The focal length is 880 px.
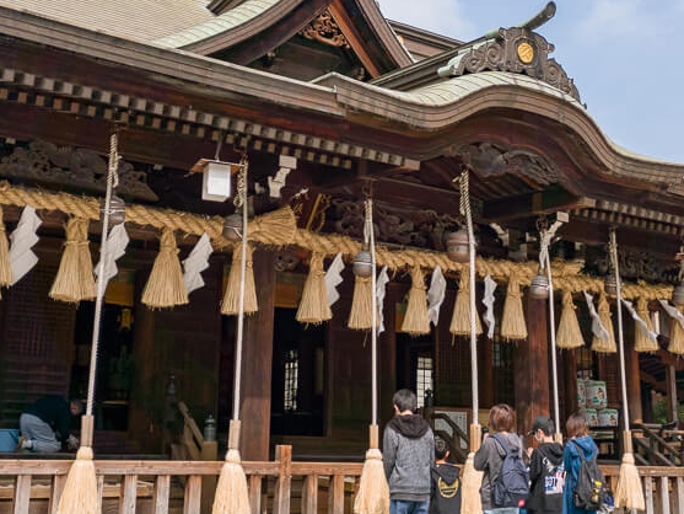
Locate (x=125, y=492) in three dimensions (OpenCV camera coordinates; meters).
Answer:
(-1.87, 2.03, 7.65)

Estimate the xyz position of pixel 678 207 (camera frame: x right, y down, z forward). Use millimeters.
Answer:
(4267, -634, 11098)

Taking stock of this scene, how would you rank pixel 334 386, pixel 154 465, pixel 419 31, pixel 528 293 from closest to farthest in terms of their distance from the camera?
pixel 154 465 < pixel 528 293 < pixel 334 386 < pixel 419 31

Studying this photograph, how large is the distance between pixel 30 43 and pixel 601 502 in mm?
6851

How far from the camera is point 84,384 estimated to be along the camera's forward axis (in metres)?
12.0

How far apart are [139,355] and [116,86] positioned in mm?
5390

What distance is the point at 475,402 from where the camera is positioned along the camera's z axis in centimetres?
889

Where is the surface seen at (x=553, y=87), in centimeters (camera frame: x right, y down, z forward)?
(227, -181, 935)

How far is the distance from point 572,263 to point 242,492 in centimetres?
576

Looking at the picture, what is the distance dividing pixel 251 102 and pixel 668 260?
7.50 metres

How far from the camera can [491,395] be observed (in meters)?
15.4

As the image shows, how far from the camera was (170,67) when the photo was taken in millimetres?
7360

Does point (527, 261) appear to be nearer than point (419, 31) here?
Yes

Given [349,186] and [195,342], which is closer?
[349,186]

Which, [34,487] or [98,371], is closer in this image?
[34,487]

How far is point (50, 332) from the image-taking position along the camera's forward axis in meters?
11.4

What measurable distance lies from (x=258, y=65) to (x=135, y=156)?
370 centimetres

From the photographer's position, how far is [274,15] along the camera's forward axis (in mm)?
11251

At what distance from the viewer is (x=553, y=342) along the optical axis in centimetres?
1099

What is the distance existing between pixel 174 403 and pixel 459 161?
5056mm

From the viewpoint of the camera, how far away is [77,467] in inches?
275

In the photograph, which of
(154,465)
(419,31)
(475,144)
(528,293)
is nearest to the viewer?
(154,465)

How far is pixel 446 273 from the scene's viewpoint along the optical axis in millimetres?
10856
